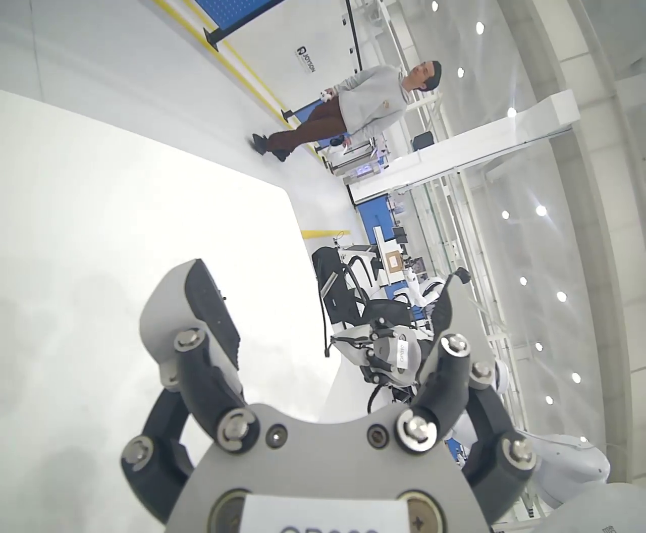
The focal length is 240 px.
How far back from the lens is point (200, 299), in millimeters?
90 mm.
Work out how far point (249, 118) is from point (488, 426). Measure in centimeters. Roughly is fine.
273 cm.
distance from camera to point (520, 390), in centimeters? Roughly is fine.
489 cm.
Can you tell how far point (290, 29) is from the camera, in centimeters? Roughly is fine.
206 cm.
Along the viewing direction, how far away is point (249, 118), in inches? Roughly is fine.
88 in.
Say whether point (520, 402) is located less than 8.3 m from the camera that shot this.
Yes.
